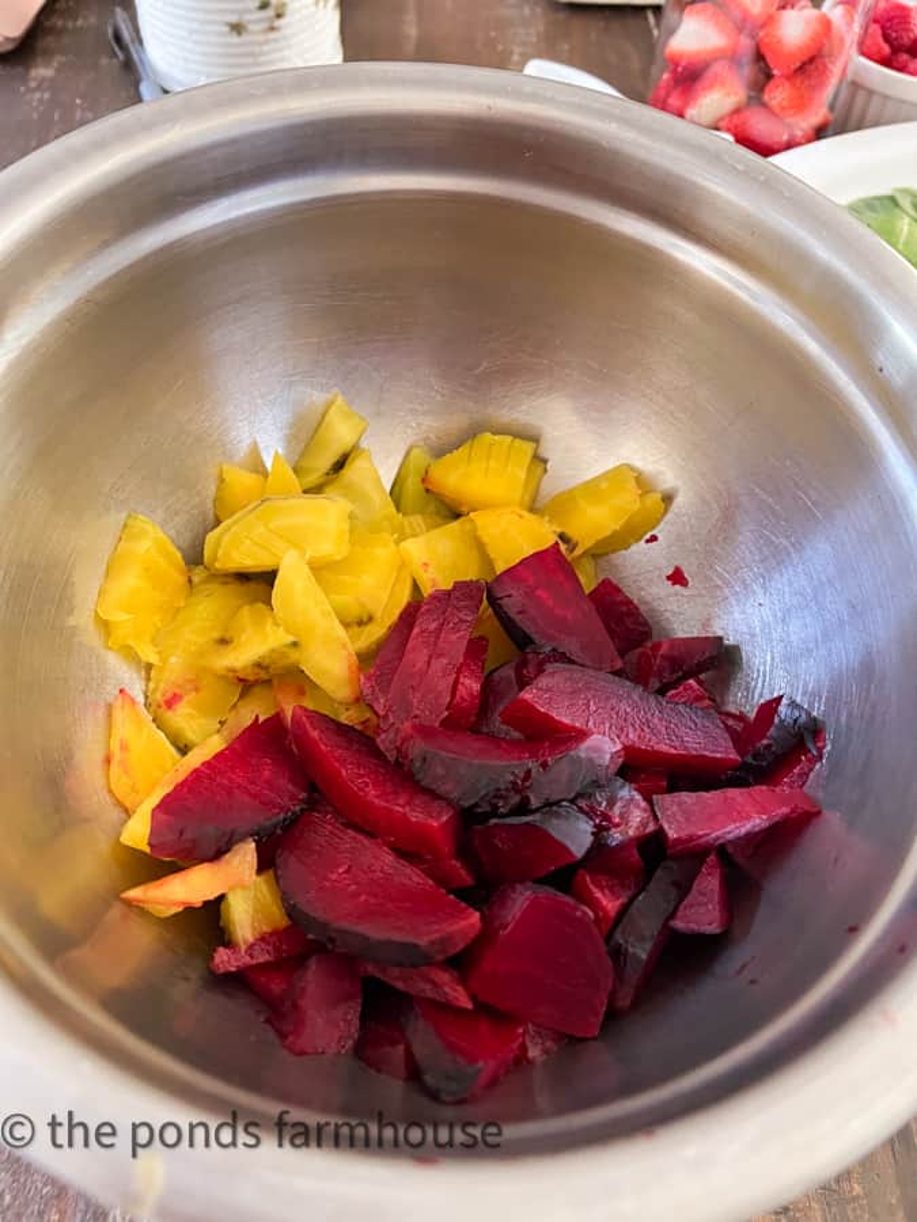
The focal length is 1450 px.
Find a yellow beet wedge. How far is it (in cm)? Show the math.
Location: (188, 656)
Edge pixels: (173, 742), (224, 576)
Span in the image = sqrt((224 - 173)**2 + (742 - 576)**2) = 174 px
Actual span ~ 4.3 cm
Depth = focal length * actual span / span in the image = 1450 * 4.3 / 174 = 35.8 cm
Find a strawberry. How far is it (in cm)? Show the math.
Location: (758, 131)
Edge pixels: (724, 118), (791, 141)
Span in the image = sqrt((791 - 724)**2 + (141 - 118)**2) = 71 px
Actual span ~ 2.4 cm
Depth = focal length * actual span / span in the image = 1450 * 2.4 / 71 = 49.0 cm
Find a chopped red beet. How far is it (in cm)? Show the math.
Location: (622, 721)
Edge pixels: (522, 691), (736, 756)
Span in the image = sqrt((736 - 522)**2 + (756 - 691)**2) = 224 px
Actual span ~ 5.2 cm
Depth = focal length * actual span / span in the image = 1450 * 5.2 / 224 = 33.7 cm
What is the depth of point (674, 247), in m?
0.372
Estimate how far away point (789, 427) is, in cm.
36.6
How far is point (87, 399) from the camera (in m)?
0.354
